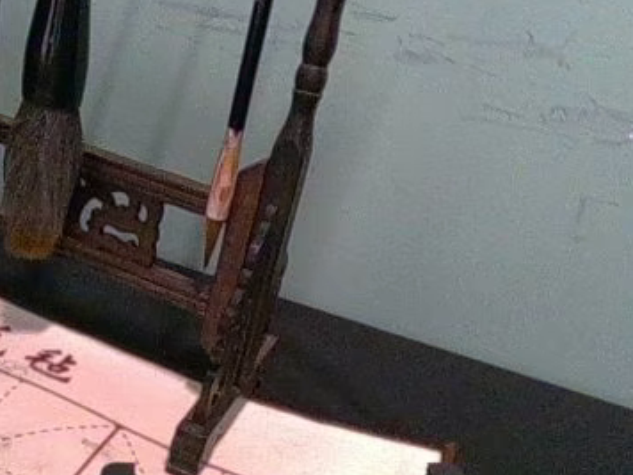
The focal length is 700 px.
### For the surface at [601, 390] and the surface at [464, 429], whose distance to the camera is larger?
surface at [601, 390]

### Along the viewing direction, how far away is the surface at [436, 25]? Answer in inches. Digits only.
15.1

### Estimate how far from the lens the surface at [388, 120] is. Answer in inches. Digits only.
15.9

### Q: distance between the surface at [159, 24] and the surface at [557, 221]? Answer in inches. Digits only.
10.0

### Checking: how far is the surface at [464, 57] from my camera right now? Answer in inches. Digits only.
15.2

### Looking at this photo, what's the depth of the surface at [159, 24]? Answer in inches. Digits only.
16.1

### Estimate how far the surface at [464, 57] lies from the surface at [388, 120] in the physical scene. Answer in inches. Digits only.
2.0

### At what distance from the camera does the surface at [557, 221] appear? Answer in inches. Digits only.
15.9

